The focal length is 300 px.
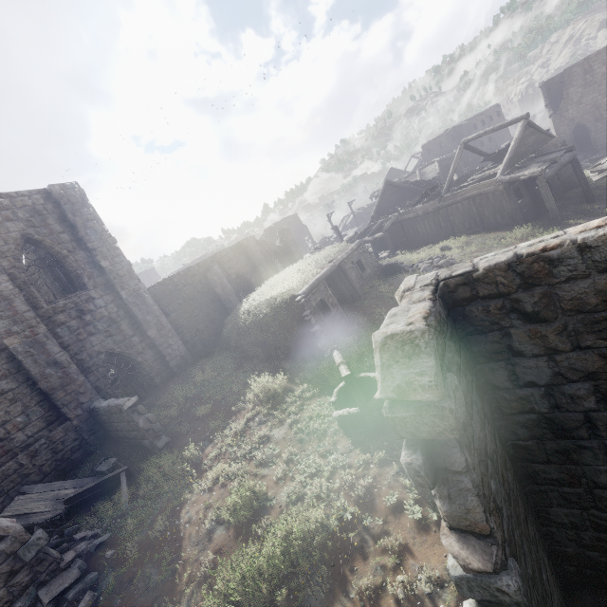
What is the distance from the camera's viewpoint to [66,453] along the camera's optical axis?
12.0m

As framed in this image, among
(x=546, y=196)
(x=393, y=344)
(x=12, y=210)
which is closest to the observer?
(x=393, y=344)

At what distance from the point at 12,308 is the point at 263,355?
10.1 metres

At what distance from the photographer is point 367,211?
217 feet

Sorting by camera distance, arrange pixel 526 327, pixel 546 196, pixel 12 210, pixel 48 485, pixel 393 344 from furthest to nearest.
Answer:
1. pixel 546 196
2. pixel 12 210
3. pixel 48 485
4. pixel 526 327
5. pixel 393 344

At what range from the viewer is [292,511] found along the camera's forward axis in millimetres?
7277

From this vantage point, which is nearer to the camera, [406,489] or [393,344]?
[393,344]

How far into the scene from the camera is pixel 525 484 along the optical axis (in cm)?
424

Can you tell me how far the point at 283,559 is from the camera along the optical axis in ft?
20.4

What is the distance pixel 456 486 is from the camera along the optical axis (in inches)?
105

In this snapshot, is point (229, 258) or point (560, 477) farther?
point (229, 258)

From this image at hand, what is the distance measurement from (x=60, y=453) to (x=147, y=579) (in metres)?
7.76

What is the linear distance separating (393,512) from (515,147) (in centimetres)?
2419

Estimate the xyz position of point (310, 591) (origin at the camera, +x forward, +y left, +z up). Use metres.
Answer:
(5.75, -0.13, -5.45)

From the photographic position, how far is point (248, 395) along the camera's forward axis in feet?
40.9

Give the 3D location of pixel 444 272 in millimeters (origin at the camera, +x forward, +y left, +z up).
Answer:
(3670, -1703, 373)

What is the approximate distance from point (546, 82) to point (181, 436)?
2129 inches

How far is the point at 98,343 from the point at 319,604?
43.9 ft

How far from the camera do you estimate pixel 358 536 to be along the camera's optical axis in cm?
646

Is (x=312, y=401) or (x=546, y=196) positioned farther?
(x=546, y=196)

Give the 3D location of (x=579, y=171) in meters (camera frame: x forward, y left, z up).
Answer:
(20.20, -18.40, 8.81)

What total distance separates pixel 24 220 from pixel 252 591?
635 inches

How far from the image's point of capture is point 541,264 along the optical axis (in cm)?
304
